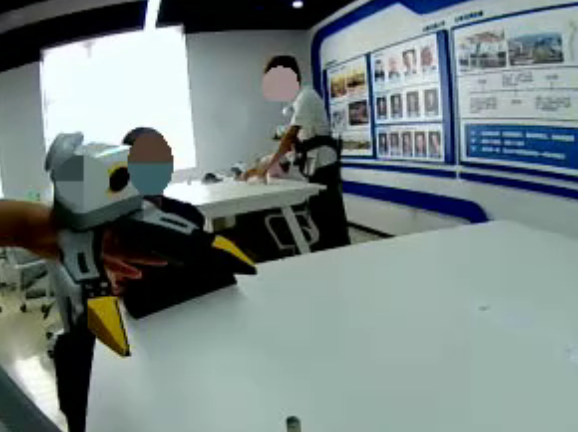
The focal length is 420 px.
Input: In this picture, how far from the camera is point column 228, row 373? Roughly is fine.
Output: 0.5 m
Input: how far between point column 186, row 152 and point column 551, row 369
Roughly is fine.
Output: 4.7 m
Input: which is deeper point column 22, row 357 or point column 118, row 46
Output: point column 118, row 46
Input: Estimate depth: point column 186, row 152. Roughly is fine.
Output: 4.7 m
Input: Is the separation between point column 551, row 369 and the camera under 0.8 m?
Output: yep
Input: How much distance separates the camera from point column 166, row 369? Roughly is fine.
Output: 0.5 m
